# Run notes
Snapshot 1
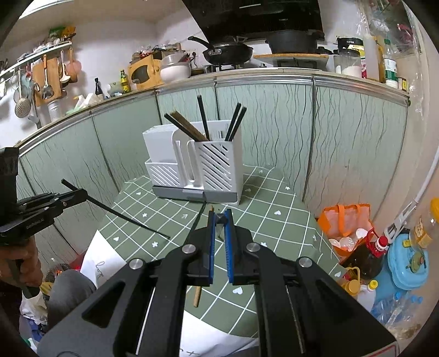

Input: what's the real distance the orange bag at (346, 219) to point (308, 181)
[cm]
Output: Around 25.8 cm
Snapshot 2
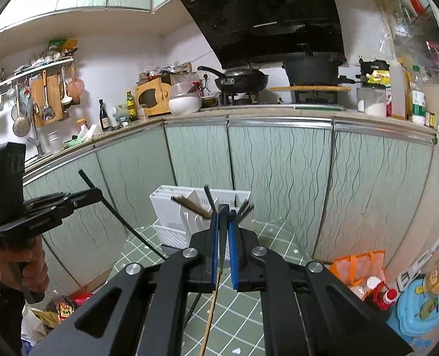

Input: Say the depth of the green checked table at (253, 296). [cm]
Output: Around 33.4 cm
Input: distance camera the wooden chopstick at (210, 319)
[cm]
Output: Around 28.9 cm
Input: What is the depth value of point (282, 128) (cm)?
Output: Around 64.3 cm
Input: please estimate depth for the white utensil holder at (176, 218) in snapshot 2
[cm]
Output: Around 41.9 cm
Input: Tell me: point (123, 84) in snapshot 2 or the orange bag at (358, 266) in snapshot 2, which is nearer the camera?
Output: The orange bag at (358, 266) in snapshot 2
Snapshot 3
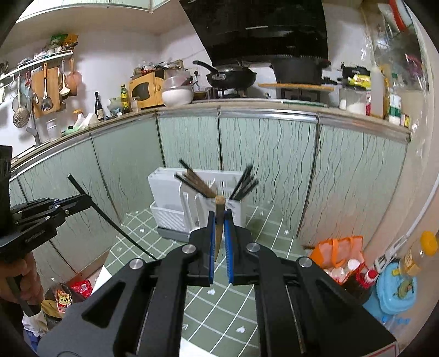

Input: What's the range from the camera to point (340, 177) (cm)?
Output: Around 55.9 cm
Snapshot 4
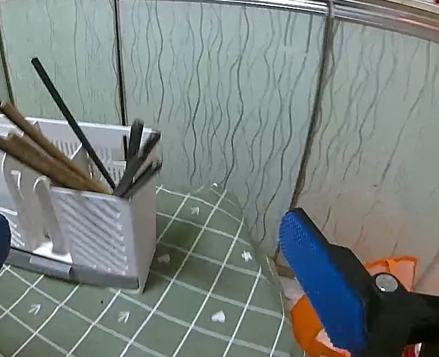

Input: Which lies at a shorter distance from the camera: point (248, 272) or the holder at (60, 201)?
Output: The holder at (60, 201)
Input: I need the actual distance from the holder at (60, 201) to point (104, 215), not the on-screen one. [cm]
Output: Around 4.5 cm
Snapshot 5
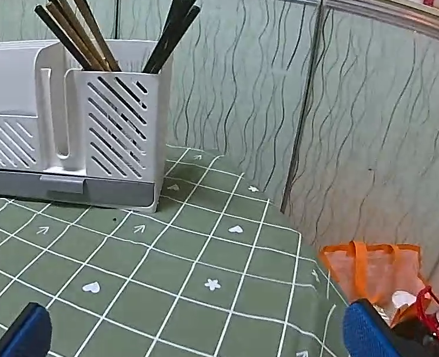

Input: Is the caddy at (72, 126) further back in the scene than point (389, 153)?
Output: No
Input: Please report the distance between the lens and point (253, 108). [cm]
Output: Around 78.0 cm
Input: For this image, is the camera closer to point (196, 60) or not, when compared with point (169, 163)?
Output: No
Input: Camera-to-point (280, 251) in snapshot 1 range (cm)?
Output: Around 27.1 cm
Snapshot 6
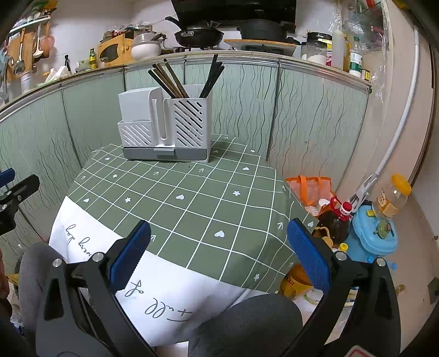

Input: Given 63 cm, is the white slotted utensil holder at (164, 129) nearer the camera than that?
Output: Yes
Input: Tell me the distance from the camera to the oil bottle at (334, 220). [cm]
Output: Around 49.2 cm
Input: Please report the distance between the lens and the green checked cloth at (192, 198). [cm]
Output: Around 31.9 cm
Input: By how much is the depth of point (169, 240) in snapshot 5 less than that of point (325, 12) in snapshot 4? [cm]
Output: 14.5 cm
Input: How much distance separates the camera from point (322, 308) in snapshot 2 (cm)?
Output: Around 4.1 cm
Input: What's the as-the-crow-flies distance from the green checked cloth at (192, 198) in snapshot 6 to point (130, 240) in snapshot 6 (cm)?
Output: Around 23.9 cm
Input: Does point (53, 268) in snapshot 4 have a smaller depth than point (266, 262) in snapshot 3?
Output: No
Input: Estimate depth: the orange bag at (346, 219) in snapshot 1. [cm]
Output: Around 51.4 cm
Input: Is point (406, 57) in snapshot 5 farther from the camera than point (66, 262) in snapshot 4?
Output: Yes
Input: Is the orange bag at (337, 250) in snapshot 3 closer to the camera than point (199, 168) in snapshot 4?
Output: Yes
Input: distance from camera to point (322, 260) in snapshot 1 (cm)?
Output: Around 24.3 cm
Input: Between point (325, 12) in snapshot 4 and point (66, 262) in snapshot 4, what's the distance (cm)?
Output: Around 56.0 cm
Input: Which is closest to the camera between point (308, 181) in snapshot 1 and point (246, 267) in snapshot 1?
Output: Point (246, 267) in snapshot 1
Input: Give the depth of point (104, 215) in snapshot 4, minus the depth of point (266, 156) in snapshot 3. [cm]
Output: -42.9 cm
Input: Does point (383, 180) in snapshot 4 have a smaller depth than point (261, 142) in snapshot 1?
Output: Yes
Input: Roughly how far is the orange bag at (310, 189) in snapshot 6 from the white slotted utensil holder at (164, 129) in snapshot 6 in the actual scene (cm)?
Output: Around 63.5 cm
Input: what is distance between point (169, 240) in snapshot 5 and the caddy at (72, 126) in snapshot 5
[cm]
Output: Around 16.2 cm
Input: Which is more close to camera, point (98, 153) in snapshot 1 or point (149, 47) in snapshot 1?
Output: Point (98, 153) in snapshot 1
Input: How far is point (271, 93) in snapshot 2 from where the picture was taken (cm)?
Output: Around 112.7 cm
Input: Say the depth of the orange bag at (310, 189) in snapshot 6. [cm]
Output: Around 66.9 cm
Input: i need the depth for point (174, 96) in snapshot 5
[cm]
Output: Around 81.8 cm
